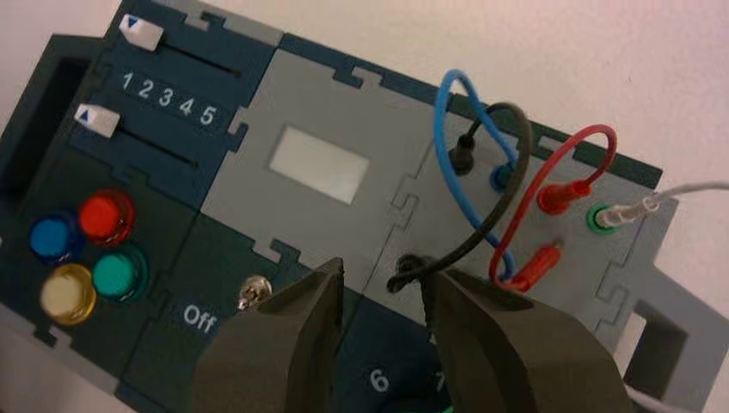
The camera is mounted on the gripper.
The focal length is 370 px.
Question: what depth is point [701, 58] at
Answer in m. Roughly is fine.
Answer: 0.24 m

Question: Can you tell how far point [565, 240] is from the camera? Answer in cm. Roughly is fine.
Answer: 16 cm

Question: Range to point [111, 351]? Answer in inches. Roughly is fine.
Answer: 8 in

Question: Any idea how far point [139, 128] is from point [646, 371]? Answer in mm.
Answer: 282 mm

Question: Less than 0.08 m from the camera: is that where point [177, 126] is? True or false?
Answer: false

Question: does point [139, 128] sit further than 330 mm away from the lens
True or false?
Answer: false

